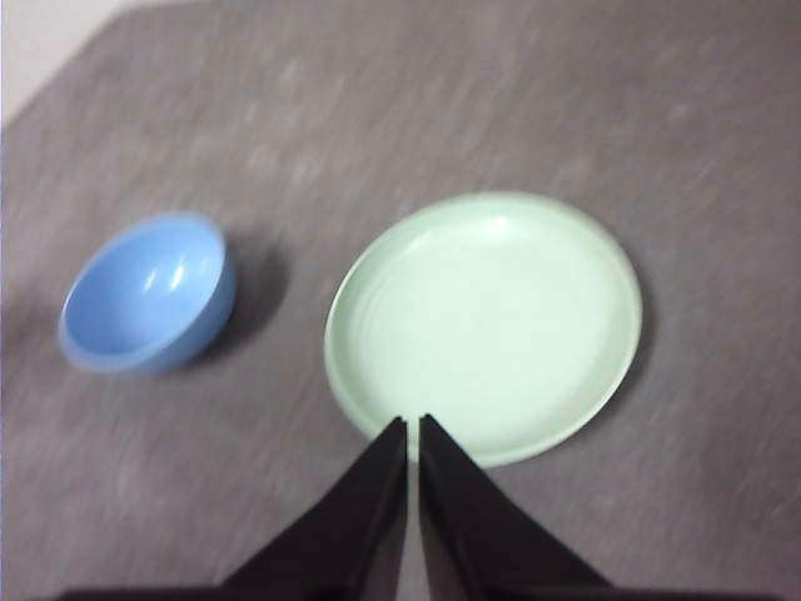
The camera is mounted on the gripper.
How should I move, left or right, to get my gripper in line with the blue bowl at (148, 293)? Hmm, left.
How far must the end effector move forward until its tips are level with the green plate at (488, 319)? About 245 millimeters along the axis.
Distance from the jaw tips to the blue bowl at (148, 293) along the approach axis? About 341 millimeters, forward only.
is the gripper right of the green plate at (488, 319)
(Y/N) N
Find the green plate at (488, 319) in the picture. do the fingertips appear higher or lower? In the picture, the fingertips appear lower than the green plate at (488, 319).
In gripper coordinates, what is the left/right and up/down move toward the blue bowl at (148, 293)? Aligning the claw with the blue bowl at (148, 293) in gripper coordinates takes 220 millimeters to the left and 96 millimeters down.
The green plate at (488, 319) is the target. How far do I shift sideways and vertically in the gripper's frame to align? Shift 52 millimeters to the right and 79 millimeters down.
